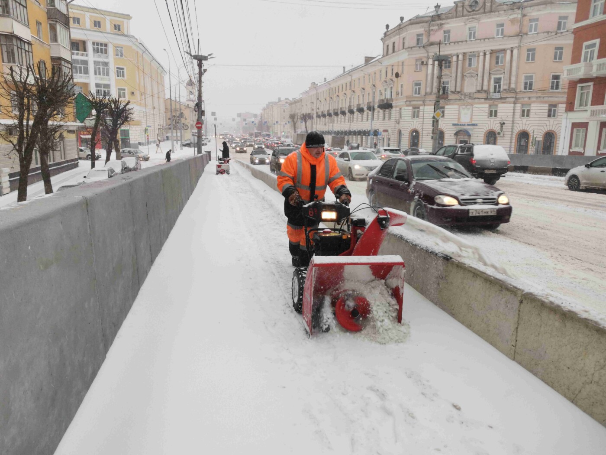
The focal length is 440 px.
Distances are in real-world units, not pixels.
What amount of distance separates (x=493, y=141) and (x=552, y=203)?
45.4 metres

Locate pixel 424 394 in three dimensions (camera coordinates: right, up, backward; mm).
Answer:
(863, -1190, -3109)

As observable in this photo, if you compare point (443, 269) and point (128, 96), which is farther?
point (128, 96)

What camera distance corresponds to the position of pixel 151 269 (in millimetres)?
5957

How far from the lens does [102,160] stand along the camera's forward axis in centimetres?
4947

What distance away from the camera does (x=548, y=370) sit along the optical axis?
311 cm

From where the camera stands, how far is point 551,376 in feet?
10.1

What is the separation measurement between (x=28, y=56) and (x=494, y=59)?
4979cm

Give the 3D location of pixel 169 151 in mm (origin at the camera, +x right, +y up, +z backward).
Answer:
(-10311, 5814, -33656)

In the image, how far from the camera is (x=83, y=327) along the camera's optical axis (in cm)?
290

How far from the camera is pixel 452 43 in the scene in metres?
56.4

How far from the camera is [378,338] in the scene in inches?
153

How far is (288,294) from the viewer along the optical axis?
5.08 meters

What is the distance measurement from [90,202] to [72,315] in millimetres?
926

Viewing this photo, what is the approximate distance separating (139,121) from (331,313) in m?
73.2

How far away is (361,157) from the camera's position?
21.8 m

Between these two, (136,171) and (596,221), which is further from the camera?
(596,221)

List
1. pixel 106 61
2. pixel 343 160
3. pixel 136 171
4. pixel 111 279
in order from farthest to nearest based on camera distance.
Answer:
pixel 106 61, pixel 343 160, pixel 136 171, pixel 111 279

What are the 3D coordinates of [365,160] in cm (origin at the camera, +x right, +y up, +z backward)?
(306, 332, -2156)

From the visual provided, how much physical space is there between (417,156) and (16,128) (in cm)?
1708

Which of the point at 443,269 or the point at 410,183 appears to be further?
the point at 410,183

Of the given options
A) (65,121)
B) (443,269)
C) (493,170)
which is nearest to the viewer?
(443,269)

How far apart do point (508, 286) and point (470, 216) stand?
5279mm
